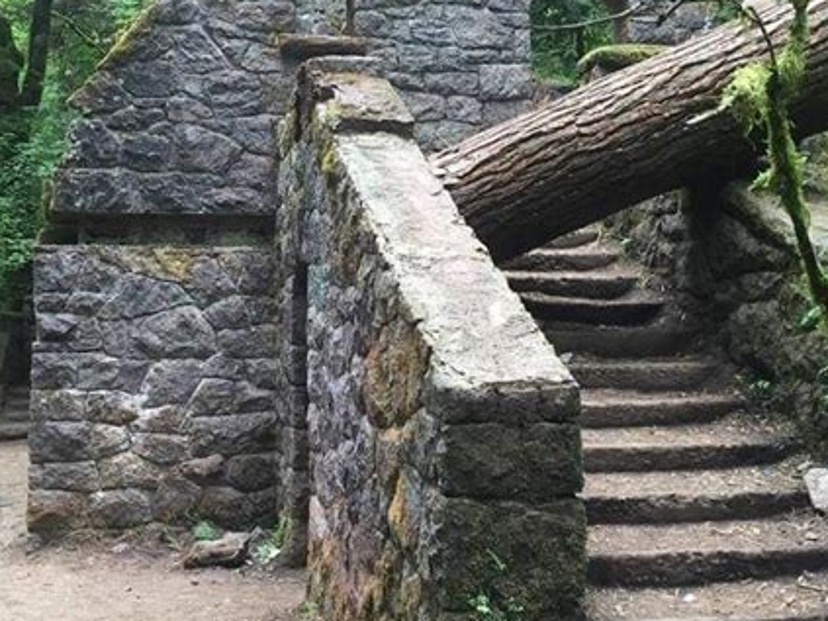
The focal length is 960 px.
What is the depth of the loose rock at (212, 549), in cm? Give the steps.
Edge pixels: (183, 556), (248, 555)
Real span ≈ 35.7 cm
Span in pixels = √((248 - 183)² + (556 - 555)²) = 65 px
Depth = focal length · real span / span in pixels = 960 · 35.7 / 65 = 527.3 cm
